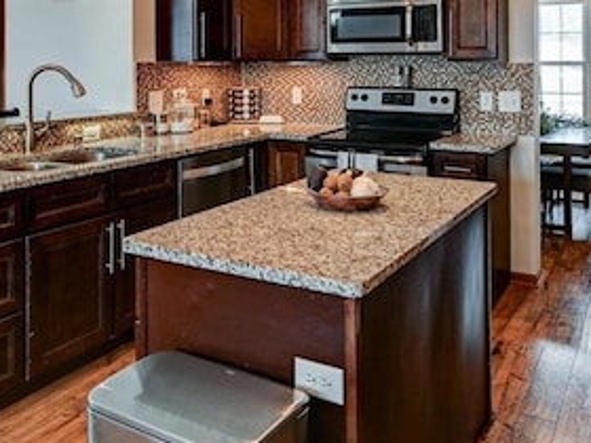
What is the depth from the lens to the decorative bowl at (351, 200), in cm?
223.3
